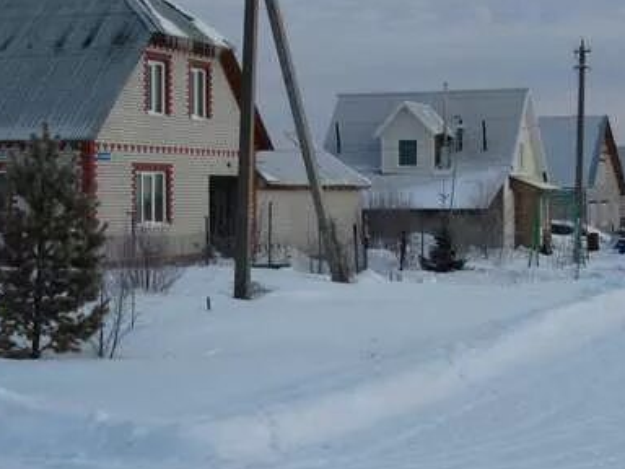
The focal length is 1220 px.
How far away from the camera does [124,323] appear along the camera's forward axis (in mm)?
15984

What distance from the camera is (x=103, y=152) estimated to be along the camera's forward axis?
25.9m

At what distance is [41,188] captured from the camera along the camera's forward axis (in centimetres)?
1326

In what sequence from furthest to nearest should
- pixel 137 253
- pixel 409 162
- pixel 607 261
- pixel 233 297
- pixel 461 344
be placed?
pixel 409 162, pixel 607 261, pixel 137 253, pixel 233 297, pixel 461 344

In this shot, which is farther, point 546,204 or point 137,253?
point 546,204

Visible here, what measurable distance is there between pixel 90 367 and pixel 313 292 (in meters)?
8.81

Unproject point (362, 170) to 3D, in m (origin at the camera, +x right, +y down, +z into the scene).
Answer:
(2.09, -2.70, 51.30)

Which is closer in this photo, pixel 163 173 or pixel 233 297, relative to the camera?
pixel 233 297

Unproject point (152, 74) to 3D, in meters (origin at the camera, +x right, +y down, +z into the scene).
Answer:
(-3.67, -3.67, 27.90)

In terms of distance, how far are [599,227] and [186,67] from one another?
4281 centimetres

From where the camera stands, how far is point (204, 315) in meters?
17.2

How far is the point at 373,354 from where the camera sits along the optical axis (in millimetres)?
14326

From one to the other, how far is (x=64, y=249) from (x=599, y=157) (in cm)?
5691

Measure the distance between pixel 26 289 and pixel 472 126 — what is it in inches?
1555

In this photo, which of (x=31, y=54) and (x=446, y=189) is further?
(x=446, y=189)

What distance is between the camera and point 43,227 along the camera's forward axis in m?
13.2

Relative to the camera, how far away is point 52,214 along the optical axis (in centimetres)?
1329

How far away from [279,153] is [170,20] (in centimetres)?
972

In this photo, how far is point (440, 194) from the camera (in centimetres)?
4570

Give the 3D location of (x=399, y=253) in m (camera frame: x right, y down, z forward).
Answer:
(2.53, 0.54, 35.63)

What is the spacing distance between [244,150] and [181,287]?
100 inches

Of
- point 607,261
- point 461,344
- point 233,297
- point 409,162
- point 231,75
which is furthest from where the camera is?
point 409,162

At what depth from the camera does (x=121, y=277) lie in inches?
697
